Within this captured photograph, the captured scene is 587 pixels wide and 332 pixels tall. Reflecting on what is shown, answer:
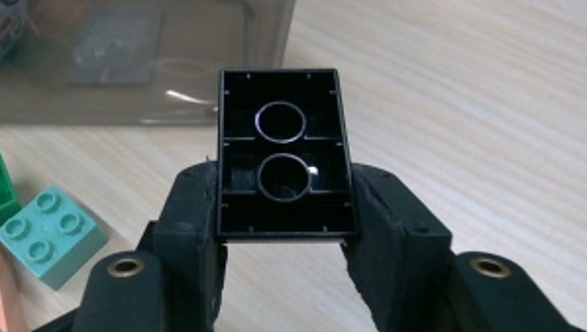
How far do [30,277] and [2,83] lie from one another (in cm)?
9.2

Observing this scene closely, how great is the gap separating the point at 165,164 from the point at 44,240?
7.1cm

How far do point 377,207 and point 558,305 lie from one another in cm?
15.9

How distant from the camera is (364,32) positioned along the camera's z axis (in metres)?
0.283

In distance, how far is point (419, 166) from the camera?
23.0 centimetres

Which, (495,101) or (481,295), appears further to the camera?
(495,101)

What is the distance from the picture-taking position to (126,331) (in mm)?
53

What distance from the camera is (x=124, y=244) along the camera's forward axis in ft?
0.626

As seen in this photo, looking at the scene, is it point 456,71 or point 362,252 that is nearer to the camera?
point 362,252

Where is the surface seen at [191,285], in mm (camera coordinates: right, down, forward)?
(-17, 20, 71)

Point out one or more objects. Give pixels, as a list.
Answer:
- black brick (283,156)

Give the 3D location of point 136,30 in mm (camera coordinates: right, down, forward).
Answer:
(-63, -54, 165)

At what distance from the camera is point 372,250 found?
8.4 centimetres

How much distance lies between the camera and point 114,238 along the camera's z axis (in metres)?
0.192

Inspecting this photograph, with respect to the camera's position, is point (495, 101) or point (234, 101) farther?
point (495, 101)

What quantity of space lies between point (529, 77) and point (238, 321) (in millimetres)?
223

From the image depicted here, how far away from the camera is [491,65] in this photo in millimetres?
276

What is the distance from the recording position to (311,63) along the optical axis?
264mm
